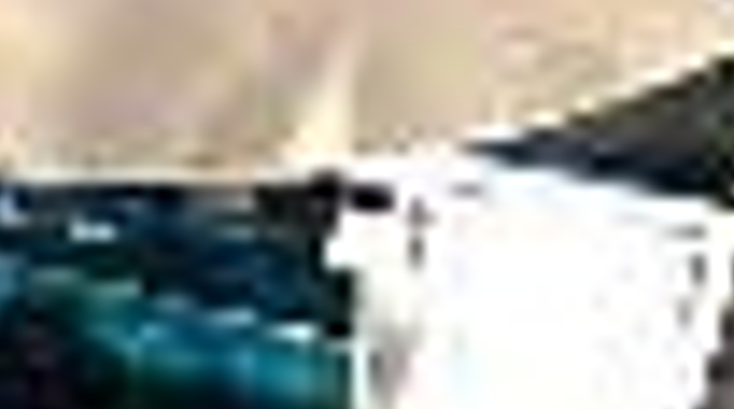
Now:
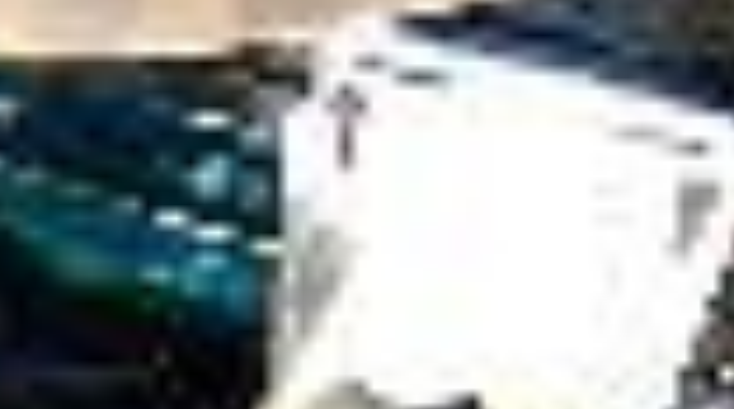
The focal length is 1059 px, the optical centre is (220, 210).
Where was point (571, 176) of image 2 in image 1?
[597, 264]
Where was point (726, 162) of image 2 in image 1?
[717, 242]
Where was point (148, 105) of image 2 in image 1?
[238, 224]
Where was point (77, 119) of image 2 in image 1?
[168, 239]
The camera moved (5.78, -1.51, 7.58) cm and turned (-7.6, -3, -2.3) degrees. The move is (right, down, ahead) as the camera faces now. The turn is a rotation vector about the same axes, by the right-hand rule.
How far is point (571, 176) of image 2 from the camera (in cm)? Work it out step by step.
Same point in image 1: (597, 264)
Lens distortion: too large to triangulate
Depth by eye ≈ 29.3 cm
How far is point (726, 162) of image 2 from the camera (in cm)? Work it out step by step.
Same point in image 1: (717, 242)
Lens distortion: too large to triangulate
Depth by eye ≈ 27.2 cm
